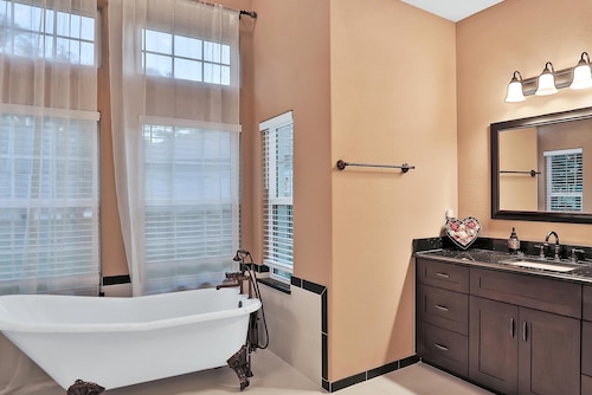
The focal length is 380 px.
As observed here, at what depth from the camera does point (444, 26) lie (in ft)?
10.6

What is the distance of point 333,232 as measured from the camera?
257cm

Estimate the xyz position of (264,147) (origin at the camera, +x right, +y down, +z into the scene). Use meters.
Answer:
(-0.28, -0.45, 3.46)

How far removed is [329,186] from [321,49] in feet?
3.16

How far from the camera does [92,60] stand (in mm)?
2873

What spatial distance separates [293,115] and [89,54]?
61.1 inches

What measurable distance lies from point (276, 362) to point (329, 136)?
1841mm

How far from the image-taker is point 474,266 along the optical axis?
2.55 m

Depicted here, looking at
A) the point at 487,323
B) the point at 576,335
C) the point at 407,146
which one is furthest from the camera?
the point at 407,146

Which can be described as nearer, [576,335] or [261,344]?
[576,335]

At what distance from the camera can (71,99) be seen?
2.82 meters

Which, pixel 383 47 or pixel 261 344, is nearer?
pixel 383 47

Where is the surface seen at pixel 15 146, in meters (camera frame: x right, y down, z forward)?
(-1.88, -0.35, 2.64)

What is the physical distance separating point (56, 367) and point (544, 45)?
378cm

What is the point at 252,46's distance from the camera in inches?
142

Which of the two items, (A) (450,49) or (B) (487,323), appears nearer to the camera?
(B) (487,323)

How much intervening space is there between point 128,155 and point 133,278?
3.08ft

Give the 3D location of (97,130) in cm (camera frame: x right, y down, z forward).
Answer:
(-148, -50, 292)

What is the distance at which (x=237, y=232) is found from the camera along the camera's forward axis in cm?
333

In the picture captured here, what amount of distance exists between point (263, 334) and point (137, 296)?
3.64 ft

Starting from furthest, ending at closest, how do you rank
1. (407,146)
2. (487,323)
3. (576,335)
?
(407,146) → (487,323) → (576,335)

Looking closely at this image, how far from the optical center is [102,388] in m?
2.25

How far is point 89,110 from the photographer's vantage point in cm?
285
